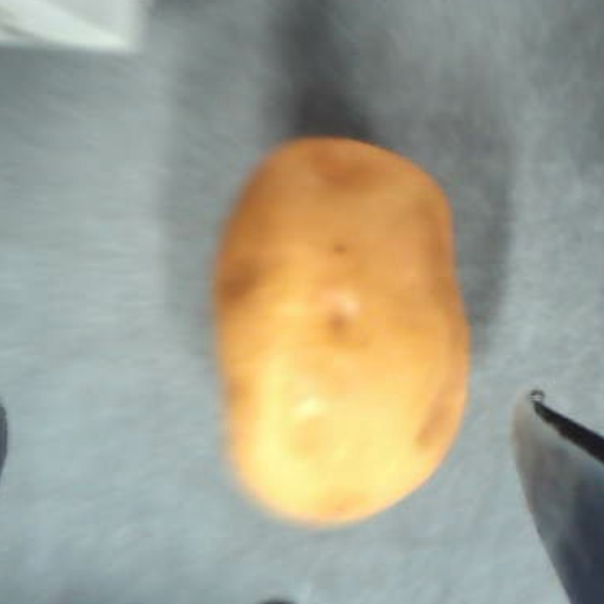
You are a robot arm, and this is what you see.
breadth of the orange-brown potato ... 5.8 centimeters
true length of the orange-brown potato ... 9.1 centimeters
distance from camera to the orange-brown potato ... 15.3 centimeters
